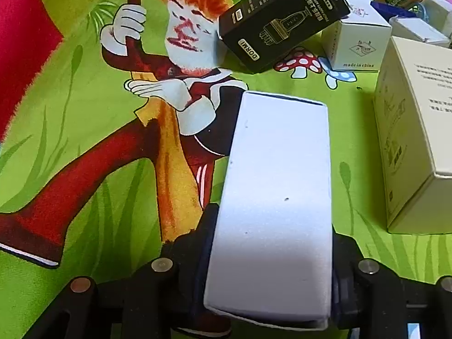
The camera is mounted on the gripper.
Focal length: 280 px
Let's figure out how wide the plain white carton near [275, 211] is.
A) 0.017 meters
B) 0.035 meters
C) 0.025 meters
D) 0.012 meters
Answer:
B
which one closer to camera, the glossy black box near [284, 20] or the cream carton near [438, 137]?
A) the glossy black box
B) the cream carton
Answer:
B
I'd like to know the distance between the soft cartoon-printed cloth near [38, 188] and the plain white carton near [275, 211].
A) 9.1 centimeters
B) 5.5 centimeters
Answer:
A
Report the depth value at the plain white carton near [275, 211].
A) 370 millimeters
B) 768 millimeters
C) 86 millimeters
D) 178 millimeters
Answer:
C
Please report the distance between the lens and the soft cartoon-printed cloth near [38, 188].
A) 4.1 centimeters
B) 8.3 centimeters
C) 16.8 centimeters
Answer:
B
